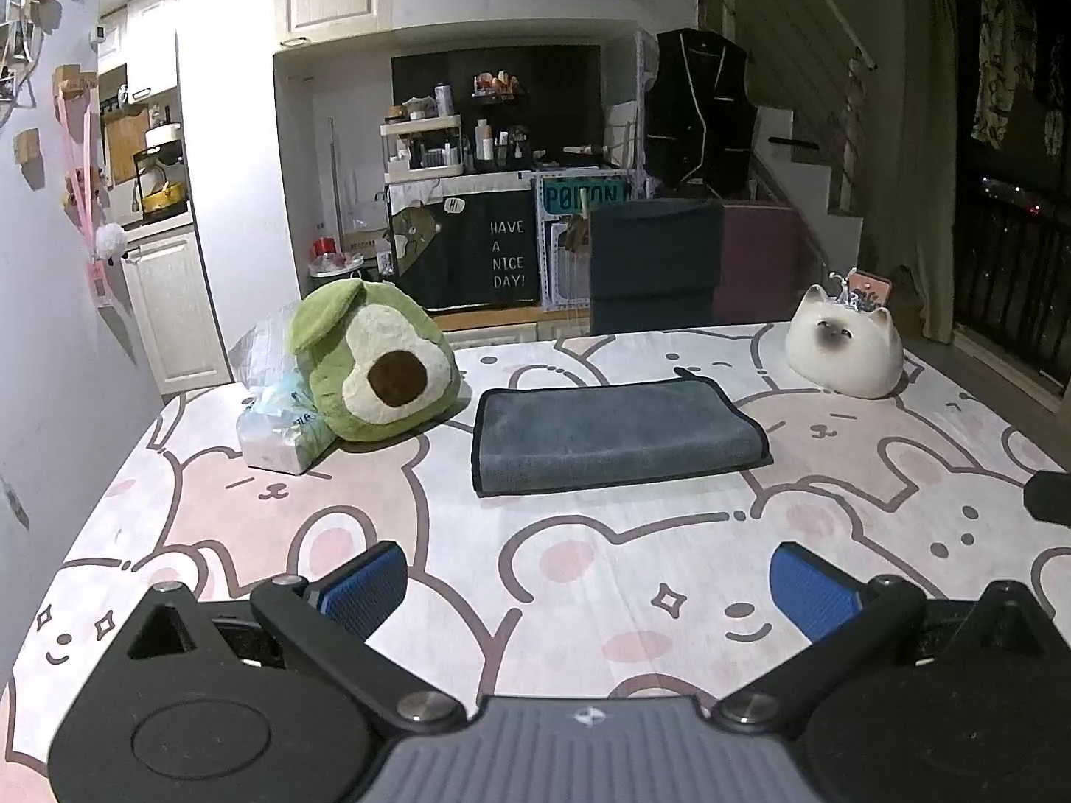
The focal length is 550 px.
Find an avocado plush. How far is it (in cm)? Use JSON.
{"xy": [378, 367], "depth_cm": 56.5}
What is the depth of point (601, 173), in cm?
208.4
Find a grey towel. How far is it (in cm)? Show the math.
Location: (583, 437)
Endpoints: (472, 446), (744, 416)
Apparent size = sqrt((744 - 472)^2 + (446 - 416)^2) = 274 px
Physical size: about 29.6 cm
Distance = focal length * physical size / apparent size = 550 * 29.6 / 274 = 59.4 cm
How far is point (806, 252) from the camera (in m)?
2.394
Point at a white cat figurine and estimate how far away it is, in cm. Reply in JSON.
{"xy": [849, 351], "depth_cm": 64.8}
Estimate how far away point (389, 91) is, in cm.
205.3
